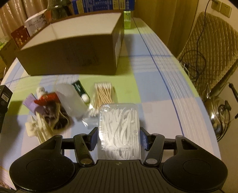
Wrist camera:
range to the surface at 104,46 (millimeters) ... 211
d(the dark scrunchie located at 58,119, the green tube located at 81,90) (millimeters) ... 90
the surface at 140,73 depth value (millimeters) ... 288
